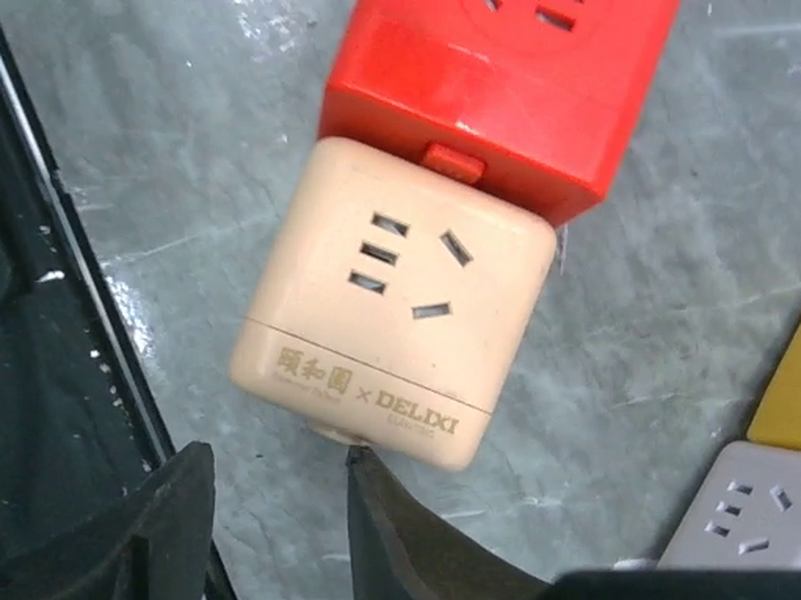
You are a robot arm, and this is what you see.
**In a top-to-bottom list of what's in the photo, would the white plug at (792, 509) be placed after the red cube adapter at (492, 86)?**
Yes.

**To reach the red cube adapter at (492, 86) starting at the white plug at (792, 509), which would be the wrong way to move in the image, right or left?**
Right.

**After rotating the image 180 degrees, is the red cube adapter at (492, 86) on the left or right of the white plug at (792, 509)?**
Right.

